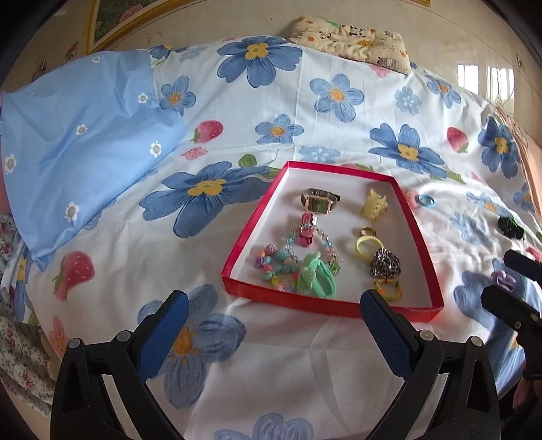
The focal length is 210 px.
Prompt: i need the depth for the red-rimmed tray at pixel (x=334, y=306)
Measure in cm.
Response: 16

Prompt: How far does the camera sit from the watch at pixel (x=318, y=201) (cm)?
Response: 29

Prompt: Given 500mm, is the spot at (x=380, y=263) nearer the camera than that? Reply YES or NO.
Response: YES

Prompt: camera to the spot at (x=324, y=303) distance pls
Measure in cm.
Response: 16

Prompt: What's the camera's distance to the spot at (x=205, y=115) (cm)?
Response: 62

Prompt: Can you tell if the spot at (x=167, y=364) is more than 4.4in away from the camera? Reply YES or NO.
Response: YES

